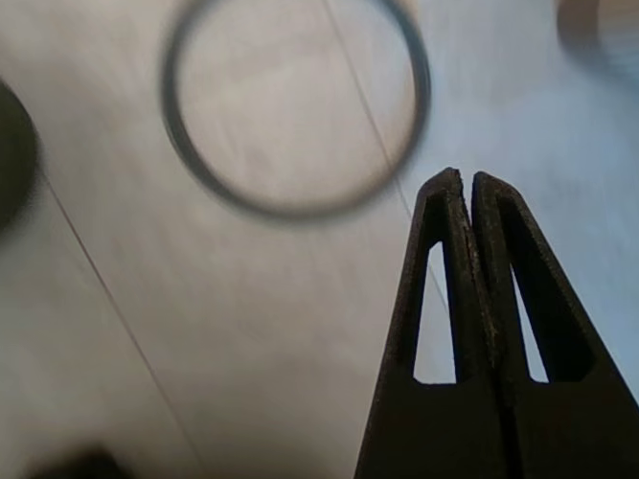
What is the distance between the camera and the point at column 228, row 72?
Options: 588 millimetres | 1241 millimetres
Answer:
588 millimetres
How far are the point at column 228, row 328 and the point at column 228, row 72 from each other?
Options: 254 millimetres | 552 millimetres
Answer:
254 millimetres
please estimate depth for the point at column 228, row 328
Options: 654 millimetres | 1043 millimetres | 1663 millimetres
Answer:
654 millimetres
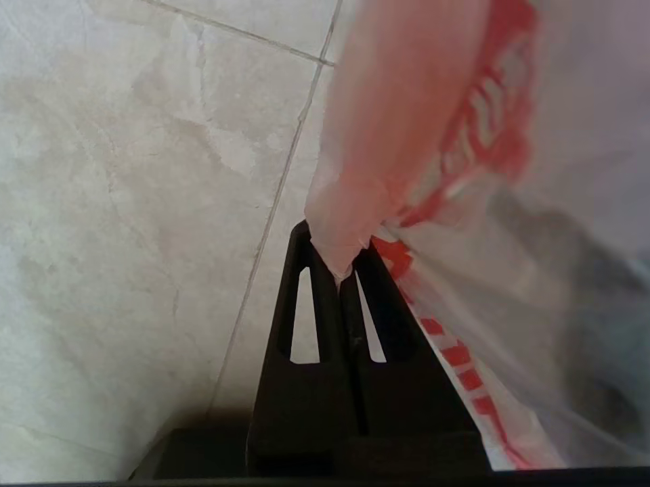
What is the distance between the camera and the point at column 197, row 289?
Options: 904 millimetres | 213 millimetres | 439 millimetres
Answer:
439 millimetres
How far are the point at column 197, row 289 and the point at column 264, row 78 from each other?
Options: 220 millimetres | 141 millimetres
Answer:
220 millimetres
please estimate depth for the point at column 217, row 135
Options: 752 millimetres | 168 millimetres | 355 millimetres | 79 millimetres
Answer:
355 millimetres
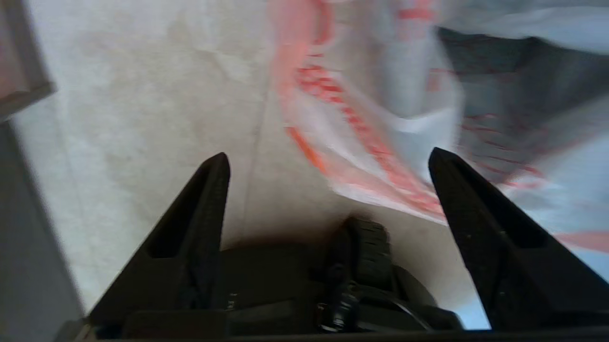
What is the distance between the camera and the point at column 167, row 67?
Options: 425 millimetres | 887 millimetres
Answer:
425 millimetres
How far are the point at column 17, row 77 and the point at column 419, row 265 from each other?
Options: 726 millimetres | 2893 millimetres | 1450 millimetres
Answer:
726 millimetres
please estimate depth for the point at column 69, row 194
Options: 955 millimetres | 561 millimetres | 1625 millimetres
Answer:
561 millimetres
